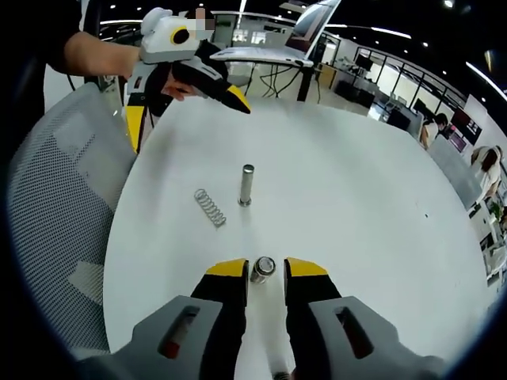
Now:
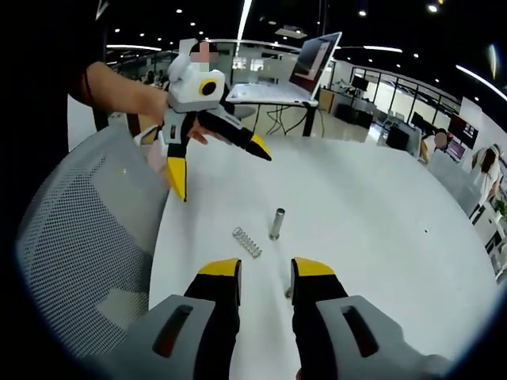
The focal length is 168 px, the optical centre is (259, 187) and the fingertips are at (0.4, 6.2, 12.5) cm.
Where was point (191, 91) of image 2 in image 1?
[161, 40]
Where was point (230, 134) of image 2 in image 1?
[205, 85]
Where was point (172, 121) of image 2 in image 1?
[139, 73]
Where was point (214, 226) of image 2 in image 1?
[178, 188]
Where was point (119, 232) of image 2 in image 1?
[89, 197]
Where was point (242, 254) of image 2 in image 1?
[204, 222]
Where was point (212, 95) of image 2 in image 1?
[185, 44]
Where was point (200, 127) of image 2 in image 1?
[175, 82]
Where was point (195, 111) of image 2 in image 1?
[166, 62]
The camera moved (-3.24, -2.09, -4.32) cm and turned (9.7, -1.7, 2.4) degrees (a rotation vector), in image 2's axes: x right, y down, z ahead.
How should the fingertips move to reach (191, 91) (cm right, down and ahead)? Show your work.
Match in image 1: (161, 40)
Lens distortion: too large to triangulate
Depth ≈ 16.8 cm
Right of the camera ≈ -8.3 cm
Down from the camera ≈ -11.7 cm
Offset = (right, down, depth) − fingertips = (-8.3, -11.7, 16.8) − (0.4, 6.2, 12.5) = (-8.7, -17.9, 4.3) cm
Would closing now pinch that exact spot? no
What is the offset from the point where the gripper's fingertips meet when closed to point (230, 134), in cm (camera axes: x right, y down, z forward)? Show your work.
Match in image 1: (205, 85)
Lens distortion: too large to triangulate
Depth ≈ 25.7 cm
Right of the camera ≈ -4.8 cm
Down from the camera ≈ -8.6 cm
Offset = (right, down, depth) − fingertips = (-4.8, -8.6, 25.7) − (0.4, 6.2, 12.5) = (-5.2, -14.8, 13.2) cm
Would closing now pinch that exact spot? no
